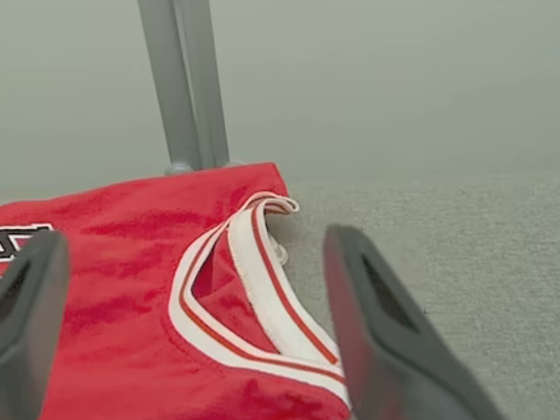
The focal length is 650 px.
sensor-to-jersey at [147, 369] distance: 29.0 cm
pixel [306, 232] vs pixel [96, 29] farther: pixel [96, 29]
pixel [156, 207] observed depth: 38.1 cm
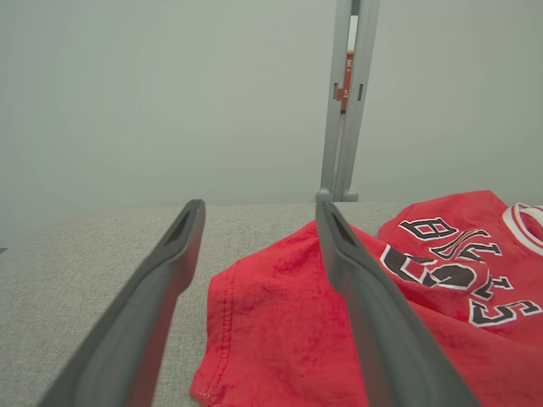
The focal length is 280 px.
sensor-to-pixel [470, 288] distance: 22.0 cm
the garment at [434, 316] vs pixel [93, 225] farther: pixel [93, 225]
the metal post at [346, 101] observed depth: 63.3 cm
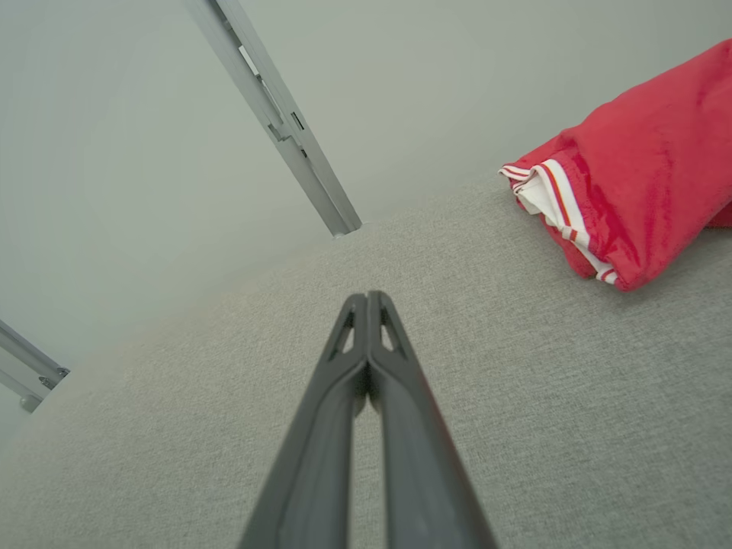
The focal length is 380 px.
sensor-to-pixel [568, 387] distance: 20.8 cm
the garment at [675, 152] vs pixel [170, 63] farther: pixel [170, 63]
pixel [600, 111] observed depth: 28.7 cm
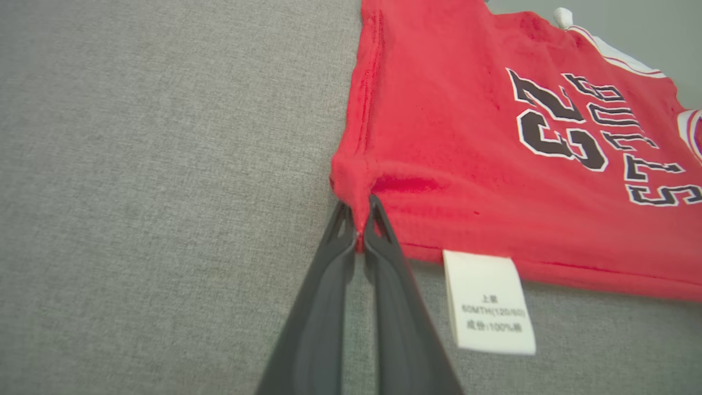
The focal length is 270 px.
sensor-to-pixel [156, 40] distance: 19.0 cm
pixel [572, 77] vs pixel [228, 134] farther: pixel [572, 77]
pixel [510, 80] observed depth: 23.7 cm
